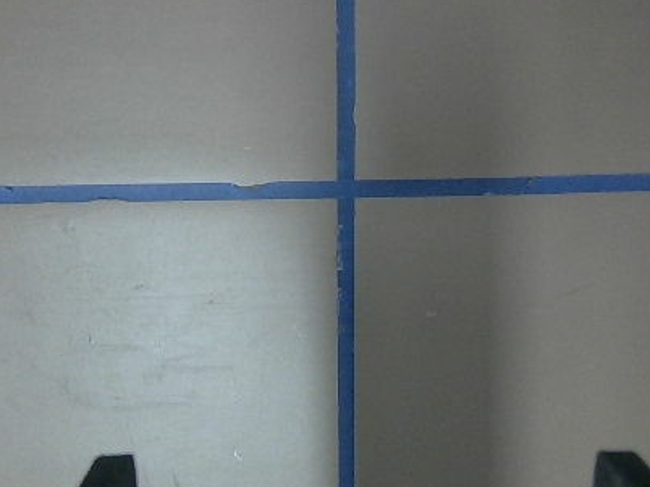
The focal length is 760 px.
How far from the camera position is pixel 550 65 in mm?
409

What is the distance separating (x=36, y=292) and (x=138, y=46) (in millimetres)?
150

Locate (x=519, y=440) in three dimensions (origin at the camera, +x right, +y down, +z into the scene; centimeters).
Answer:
(11.6, 11.8, 44.7)

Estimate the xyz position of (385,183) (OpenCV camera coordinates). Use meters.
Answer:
(0.033, -0.033, 0.420)

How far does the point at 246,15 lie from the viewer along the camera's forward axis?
1.324ft

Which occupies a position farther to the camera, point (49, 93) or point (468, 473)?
point (468, 473)

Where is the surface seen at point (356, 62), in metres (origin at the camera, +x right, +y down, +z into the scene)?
(0.017, -0.096, 0.408)

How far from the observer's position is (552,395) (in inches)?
17.42

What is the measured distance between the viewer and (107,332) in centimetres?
43.4

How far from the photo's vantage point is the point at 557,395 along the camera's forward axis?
44.3 centimetres

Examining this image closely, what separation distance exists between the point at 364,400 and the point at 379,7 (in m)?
0.219

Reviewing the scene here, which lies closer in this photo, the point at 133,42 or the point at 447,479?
the point at 133,42

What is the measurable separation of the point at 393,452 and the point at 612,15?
27.0 cm

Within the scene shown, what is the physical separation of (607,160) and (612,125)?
1.9 centimetres

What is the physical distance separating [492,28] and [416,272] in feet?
0.446

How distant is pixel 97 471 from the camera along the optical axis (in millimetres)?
131

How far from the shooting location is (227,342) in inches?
17.16

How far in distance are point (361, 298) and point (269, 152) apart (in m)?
0.097

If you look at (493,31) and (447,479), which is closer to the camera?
(493,31)

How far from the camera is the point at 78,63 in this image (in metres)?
0.407

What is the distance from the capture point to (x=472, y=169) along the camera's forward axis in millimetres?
419
